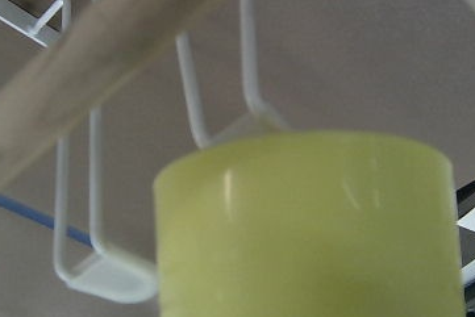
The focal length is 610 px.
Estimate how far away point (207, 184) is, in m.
0.101
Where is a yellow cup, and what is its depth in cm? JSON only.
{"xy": [313, 297], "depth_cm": 9.0}
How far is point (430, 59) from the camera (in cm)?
33.9
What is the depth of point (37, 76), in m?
0.101
